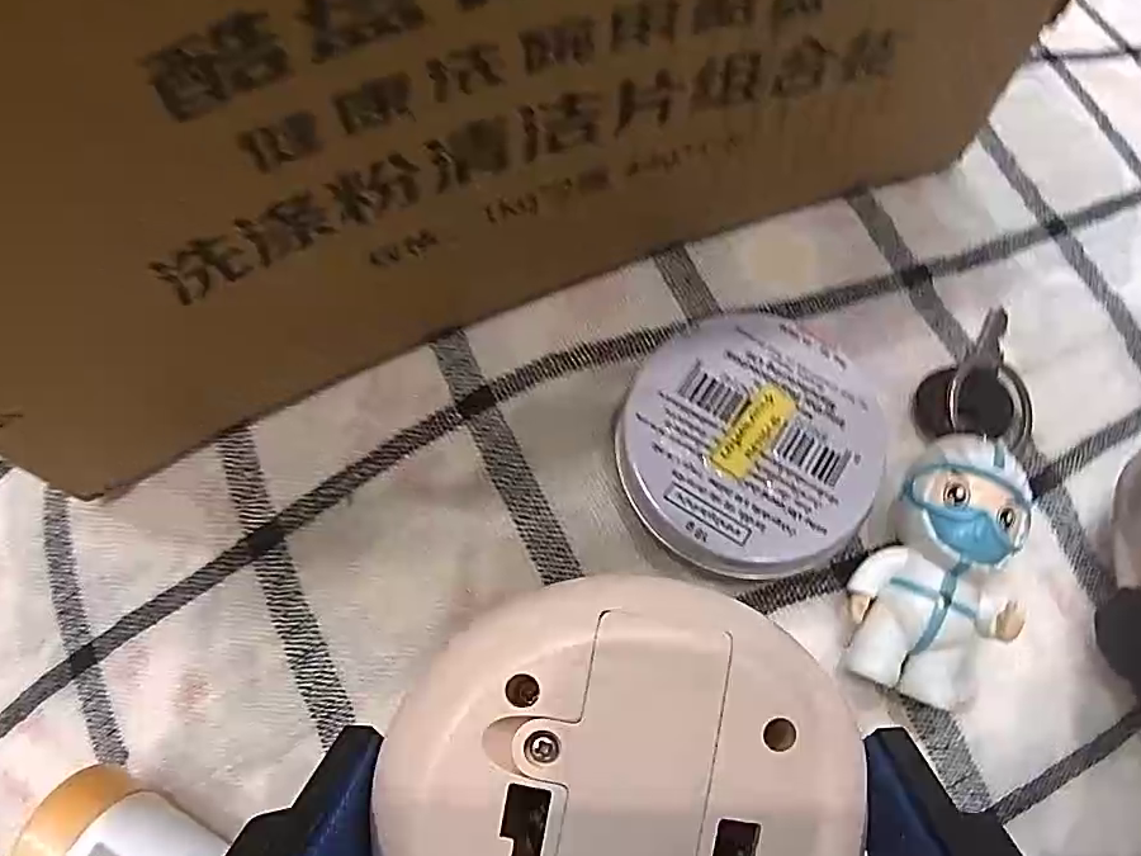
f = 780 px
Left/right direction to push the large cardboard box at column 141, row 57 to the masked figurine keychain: right.
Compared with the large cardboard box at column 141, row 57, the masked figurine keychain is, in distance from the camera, farther.
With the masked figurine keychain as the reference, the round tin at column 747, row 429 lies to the left in the picture.
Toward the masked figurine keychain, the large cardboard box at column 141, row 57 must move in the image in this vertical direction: down.
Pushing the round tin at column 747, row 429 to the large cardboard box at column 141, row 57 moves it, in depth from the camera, closer
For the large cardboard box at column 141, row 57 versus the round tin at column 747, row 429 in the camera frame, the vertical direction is up.
